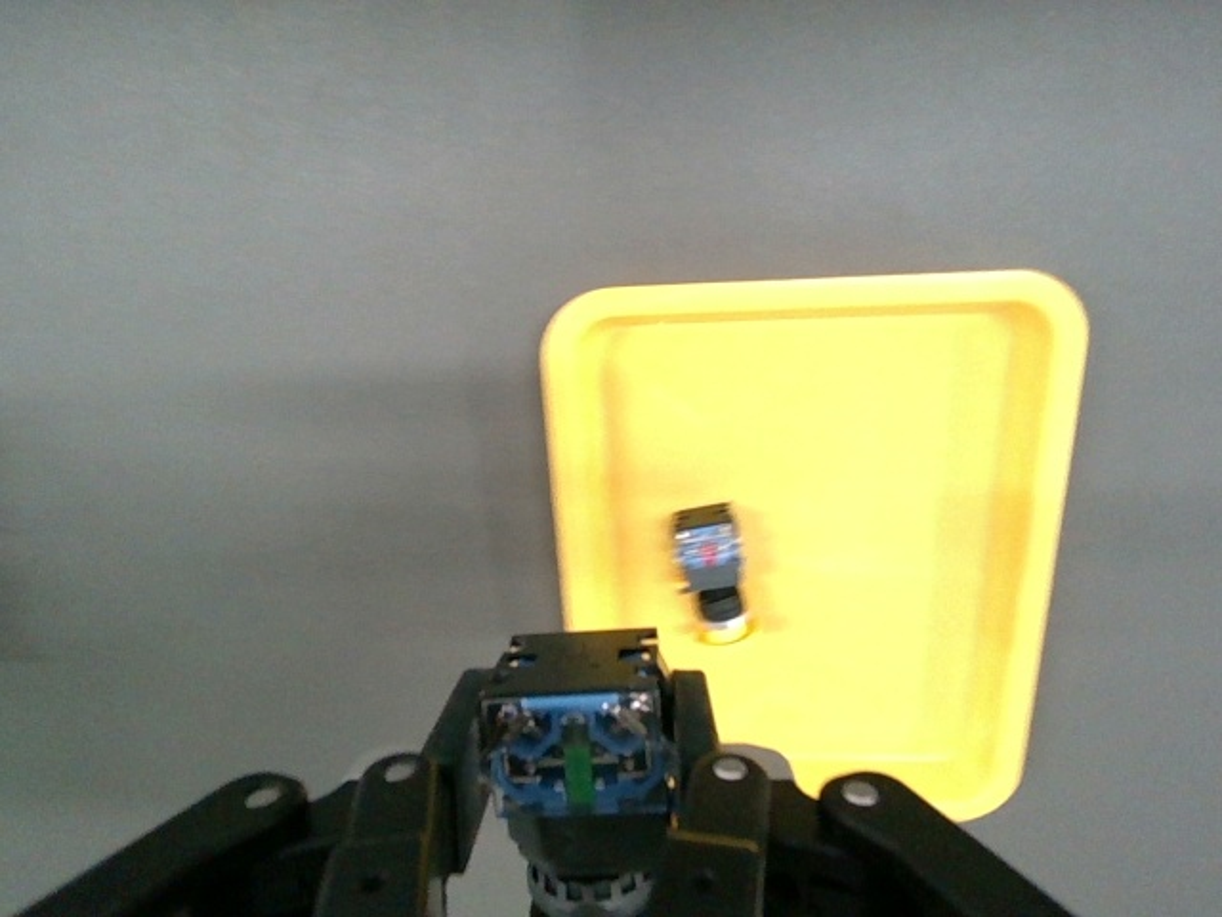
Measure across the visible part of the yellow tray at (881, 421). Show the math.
Physical size ≈ 26.7 cm
Edges: (558, 545), (1054, 545)
Size in pixels = 1054 - 558 = 496 px
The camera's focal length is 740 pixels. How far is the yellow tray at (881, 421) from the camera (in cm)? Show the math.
Depth = focal length · physical size / size in pixels = 740 · 26.7 / 496 = 39.8 cm
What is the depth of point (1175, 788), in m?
0.464
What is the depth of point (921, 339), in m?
0.384
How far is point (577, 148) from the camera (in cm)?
37.3
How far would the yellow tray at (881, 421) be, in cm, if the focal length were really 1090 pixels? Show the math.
Depth = focal length · physical size / size in pixels = 1090 · 26.7 / 496 = 58.7 cm
